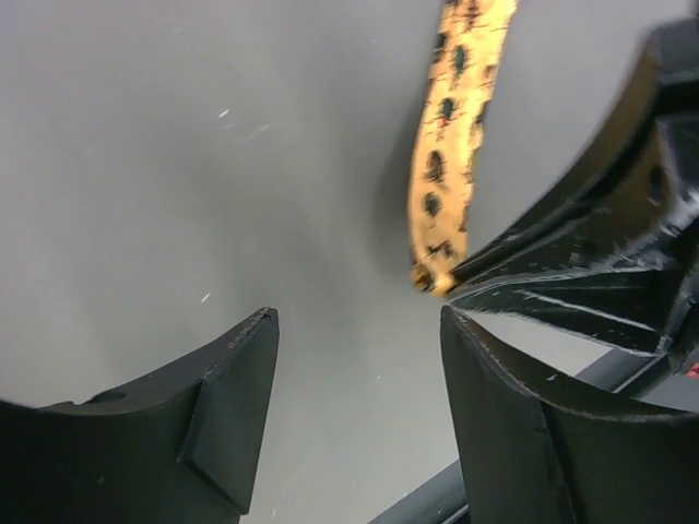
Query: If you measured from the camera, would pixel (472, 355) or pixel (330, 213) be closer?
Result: Pixel (472, 355).
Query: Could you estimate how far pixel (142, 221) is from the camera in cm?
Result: 19.8 centimetres.
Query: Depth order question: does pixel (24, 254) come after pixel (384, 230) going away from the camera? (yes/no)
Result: No.
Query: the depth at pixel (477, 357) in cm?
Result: 10.0 centimetres.
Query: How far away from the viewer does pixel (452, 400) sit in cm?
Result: 12.8 centimetres.
